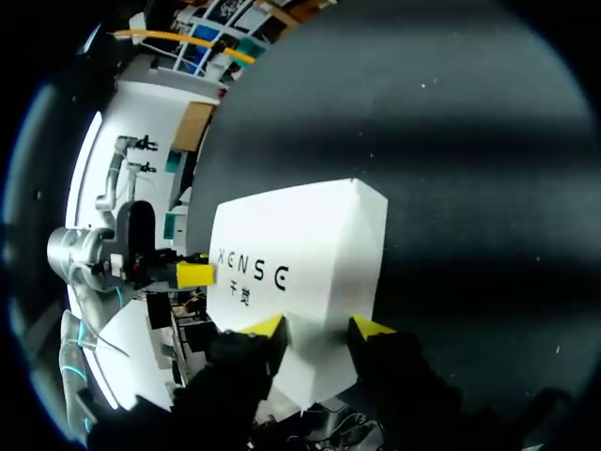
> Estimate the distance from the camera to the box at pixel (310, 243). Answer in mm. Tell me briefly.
Approximately 102 mm.
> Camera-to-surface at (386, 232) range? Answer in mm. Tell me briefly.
Estimated at 127 mm.
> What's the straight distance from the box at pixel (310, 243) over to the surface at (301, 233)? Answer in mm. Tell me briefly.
About 9 mm, straight-line.
